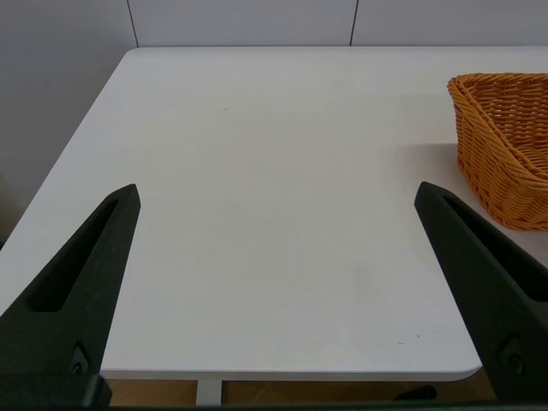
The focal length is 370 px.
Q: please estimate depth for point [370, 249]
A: 14.1 in
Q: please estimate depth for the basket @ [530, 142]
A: 18.5 in
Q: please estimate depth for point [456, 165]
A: 18.0 in
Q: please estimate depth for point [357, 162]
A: 17.9 in
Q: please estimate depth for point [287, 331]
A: 11.6 in
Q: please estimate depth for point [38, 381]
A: 2.2 in
